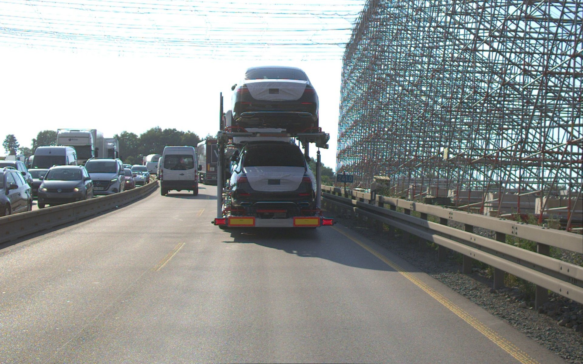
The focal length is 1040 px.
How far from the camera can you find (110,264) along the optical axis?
52.7ft

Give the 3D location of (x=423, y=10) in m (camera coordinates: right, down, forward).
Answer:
(7.40, -9.24, 57.73)

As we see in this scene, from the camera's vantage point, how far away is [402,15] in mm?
70726

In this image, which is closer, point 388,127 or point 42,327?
point 42,327

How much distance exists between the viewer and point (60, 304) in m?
11.5

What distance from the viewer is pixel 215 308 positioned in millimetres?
11519

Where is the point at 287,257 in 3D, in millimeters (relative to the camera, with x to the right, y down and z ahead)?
(-37, 1344, 17851)

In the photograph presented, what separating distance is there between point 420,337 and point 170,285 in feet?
15.6

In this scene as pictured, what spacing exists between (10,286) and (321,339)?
5438 mm

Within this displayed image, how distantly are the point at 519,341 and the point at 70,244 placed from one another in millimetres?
12741

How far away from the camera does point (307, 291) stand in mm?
12917

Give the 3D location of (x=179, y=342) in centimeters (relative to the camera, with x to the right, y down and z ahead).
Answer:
(-97, 144, 917)

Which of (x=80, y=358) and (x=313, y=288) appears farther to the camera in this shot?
(x=313, y=288)

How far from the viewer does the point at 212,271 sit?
1536cm

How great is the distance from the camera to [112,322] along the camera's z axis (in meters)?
10.3

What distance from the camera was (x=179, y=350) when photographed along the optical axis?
8.74m

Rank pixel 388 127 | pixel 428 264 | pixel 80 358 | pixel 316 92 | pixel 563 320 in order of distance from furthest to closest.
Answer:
pixel 388 127
pixel 316 92
pixel 428 264
pixel 563 320
pixel 80 358

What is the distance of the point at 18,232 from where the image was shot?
20.9m

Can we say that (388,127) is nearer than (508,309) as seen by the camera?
No

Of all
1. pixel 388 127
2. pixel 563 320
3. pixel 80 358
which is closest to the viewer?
pixel 80 358

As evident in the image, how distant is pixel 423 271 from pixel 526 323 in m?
5.21

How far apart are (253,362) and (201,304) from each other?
11.9ft

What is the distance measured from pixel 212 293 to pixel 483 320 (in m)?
3.50
